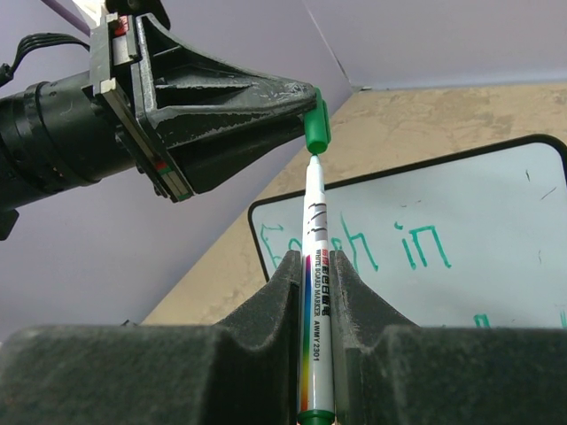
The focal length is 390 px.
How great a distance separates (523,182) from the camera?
0.25m

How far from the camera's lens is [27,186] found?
21.9cm

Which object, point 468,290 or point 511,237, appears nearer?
point 511,237

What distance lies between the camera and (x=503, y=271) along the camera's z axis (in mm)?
268

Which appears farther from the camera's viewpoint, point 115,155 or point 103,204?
point 103,204

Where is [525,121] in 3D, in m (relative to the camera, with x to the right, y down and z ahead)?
(0.351, -0.132, 0.525)

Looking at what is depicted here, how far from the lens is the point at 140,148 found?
19.7cm

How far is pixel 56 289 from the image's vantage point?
710mm

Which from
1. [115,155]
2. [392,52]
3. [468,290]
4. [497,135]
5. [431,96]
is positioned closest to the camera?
[115,155]

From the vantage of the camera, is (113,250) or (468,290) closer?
(468,290)

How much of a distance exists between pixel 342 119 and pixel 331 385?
0.82 metres

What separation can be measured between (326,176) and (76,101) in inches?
22.30

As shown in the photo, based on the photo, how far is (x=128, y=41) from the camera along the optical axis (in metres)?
0.22

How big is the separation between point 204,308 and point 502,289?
520mm

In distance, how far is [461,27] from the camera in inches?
24.34

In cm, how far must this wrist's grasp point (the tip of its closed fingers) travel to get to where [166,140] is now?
9.5

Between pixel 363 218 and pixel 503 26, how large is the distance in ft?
1.51

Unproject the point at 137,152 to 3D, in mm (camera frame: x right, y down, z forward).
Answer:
(-70, -29, 193)

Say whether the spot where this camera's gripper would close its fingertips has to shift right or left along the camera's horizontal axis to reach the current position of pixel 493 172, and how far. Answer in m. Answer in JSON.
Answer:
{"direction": "right", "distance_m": 0.134}

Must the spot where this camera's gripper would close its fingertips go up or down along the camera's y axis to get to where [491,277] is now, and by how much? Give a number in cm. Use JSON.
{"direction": "down", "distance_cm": 3.1}

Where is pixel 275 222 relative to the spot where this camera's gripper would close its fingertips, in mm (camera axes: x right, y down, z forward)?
(-20, -7, 249)

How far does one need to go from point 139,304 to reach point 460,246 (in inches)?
26.74

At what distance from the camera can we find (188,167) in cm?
20.9

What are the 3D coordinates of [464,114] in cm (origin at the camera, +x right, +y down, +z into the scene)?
(30.4, -16.4, 61.9)

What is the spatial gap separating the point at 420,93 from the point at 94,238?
0.68 m

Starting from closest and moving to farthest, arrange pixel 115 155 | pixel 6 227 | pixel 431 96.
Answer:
pixel 115 155 → pixel 6 227 → pixel 431 96

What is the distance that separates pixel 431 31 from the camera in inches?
26.34
